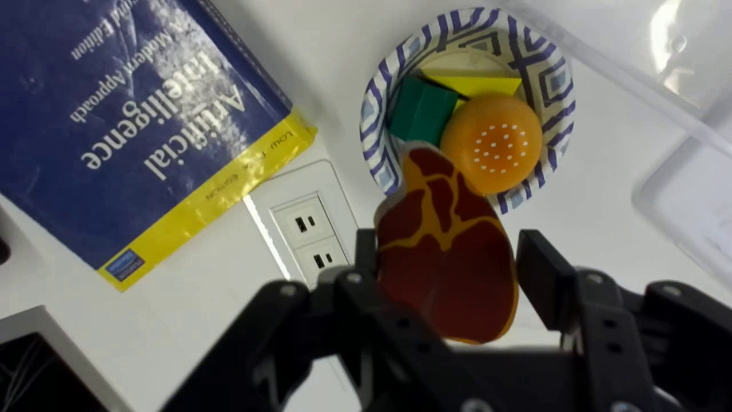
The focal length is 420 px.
* **depth to pixel (517, 340):** 0.402 meters
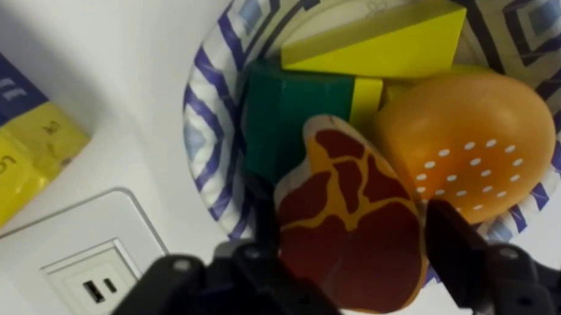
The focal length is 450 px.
* **depth to pixel (318, 205):** 0.146 meters
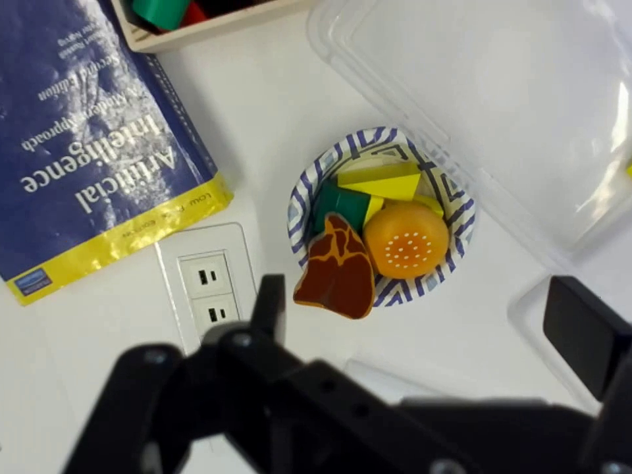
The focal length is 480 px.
* **depth to pixel (355, 301):** 0.390 meters
